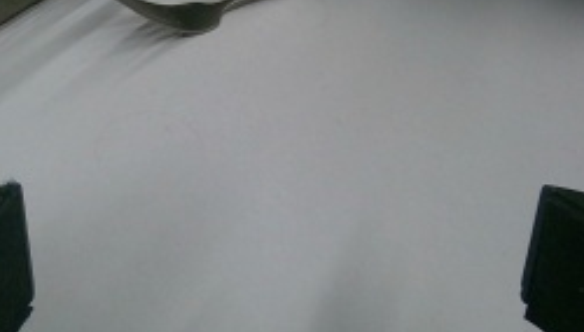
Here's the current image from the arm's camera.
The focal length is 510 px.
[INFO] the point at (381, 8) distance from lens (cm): 27.9
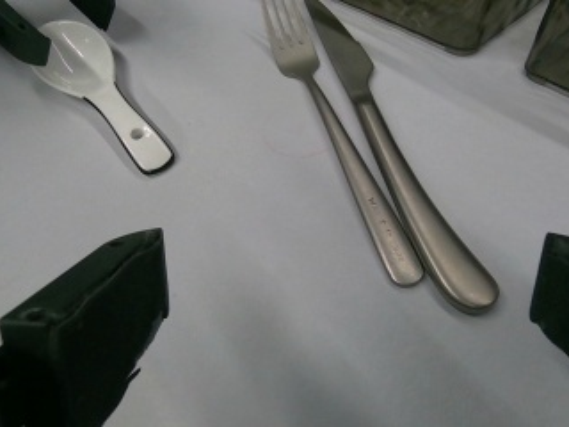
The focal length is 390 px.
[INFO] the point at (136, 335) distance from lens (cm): 7.2
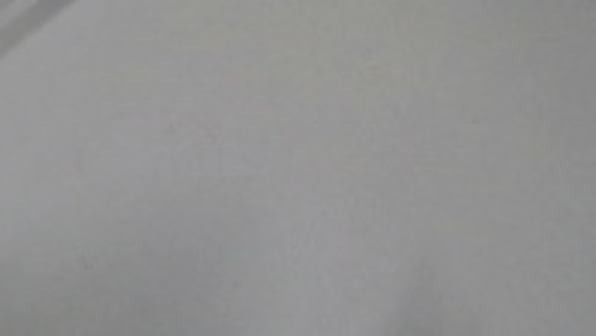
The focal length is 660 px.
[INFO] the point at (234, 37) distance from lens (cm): 22.2
